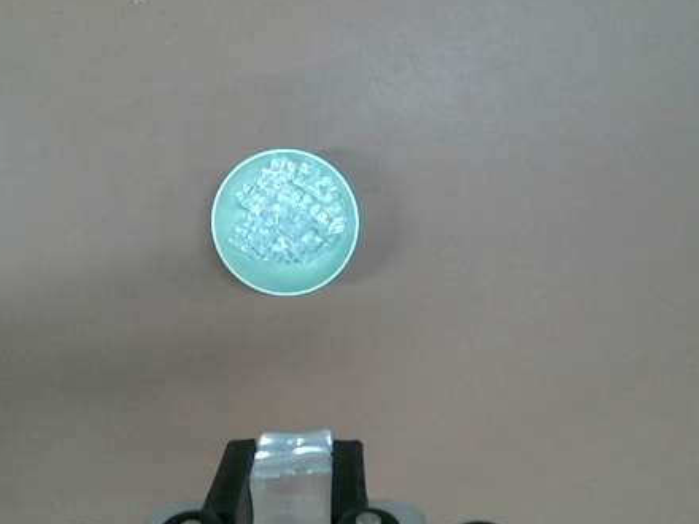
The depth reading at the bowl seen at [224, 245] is 57 centimetres.
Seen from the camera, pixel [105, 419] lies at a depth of 65 centimetres.
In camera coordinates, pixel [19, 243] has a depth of 61 centimetres.
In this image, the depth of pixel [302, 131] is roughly 59 centimetres.
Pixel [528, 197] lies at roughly 61 centimetres from the camera.
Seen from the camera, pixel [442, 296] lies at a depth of 62 centimetres.
